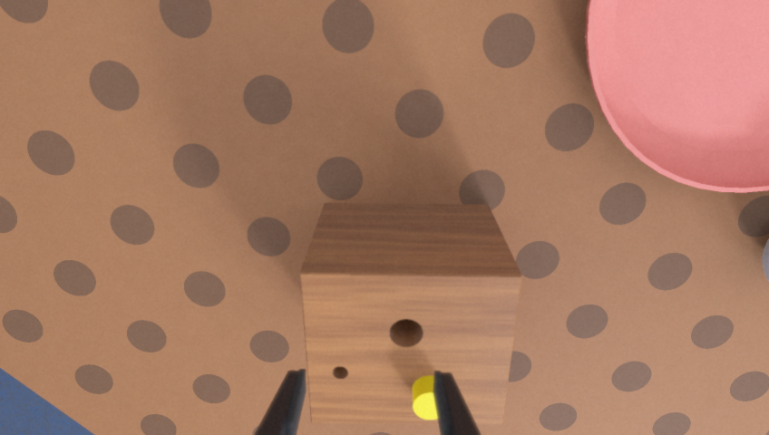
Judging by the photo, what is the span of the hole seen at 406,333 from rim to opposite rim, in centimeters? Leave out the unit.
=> 1
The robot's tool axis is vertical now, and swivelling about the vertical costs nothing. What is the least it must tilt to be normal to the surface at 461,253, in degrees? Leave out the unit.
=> 90
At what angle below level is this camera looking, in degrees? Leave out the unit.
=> 67
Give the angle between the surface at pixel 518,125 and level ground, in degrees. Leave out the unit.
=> 0
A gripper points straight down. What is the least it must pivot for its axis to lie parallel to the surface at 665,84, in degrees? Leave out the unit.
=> 90
